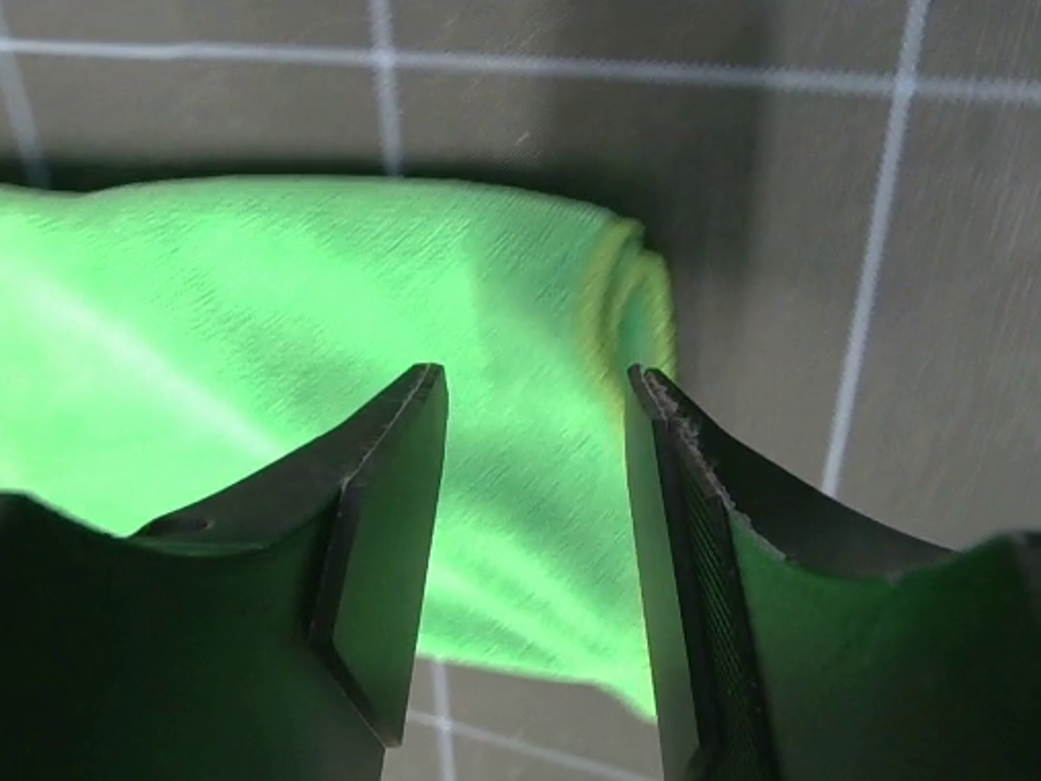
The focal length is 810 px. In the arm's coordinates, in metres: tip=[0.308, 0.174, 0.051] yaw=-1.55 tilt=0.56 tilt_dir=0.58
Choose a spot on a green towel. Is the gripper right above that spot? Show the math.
Green towel: at (113, 351)
Spot straight below the gripper: (563, 338)
Error right in the picture ≈ -0.117 m
Error up in the picture ≈ -0.021 m
Picture right, in the arm's axes = (cos(yaw), sin(yaw)) = (cos(-1.55), sin(-1.55)) = (0.021, -1.000)
Picture up, in the arm's axes = (-sin(yaw), cos(yaw)) = (1.000, 0.021)
Move = error right * picture right + error up * picture up = -0.117 * (0.021, -1.000) + (-0.021) * (1.000, 0.021) = (-0.023, 0.117) m
Target = tip + move = (0.308, 0.174) + (-0.023, 0.117) = (0.285, 0.291) m
Length of the move = sqrt((-0.023)^2 + 0.117^2) = 0.119 m
Lined up (within 0.02 m)? 0.119 >= 0.02, so no
